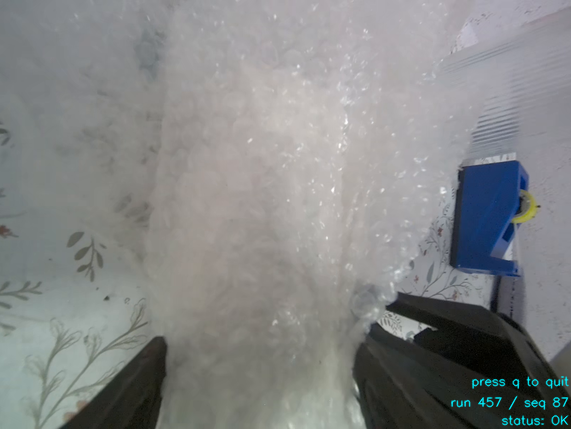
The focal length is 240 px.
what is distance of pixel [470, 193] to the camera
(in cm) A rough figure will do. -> 38 cm.
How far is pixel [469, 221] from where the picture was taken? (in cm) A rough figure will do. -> 37 cm.
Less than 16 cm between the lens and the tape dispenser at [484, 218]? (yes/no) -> No.
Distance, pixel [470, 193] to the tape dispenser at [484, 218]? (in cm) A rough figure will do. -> 4 cm.
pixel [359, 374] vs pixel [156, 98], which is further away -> Pixel [156, 98].
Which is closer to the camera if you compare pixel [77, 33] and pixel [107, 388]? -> Pixel [107, 388].
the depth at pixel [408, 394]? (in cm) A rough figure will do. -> 7 cm.
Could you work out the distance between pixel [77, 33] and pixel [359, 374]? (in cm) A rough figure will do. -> 20 cm.
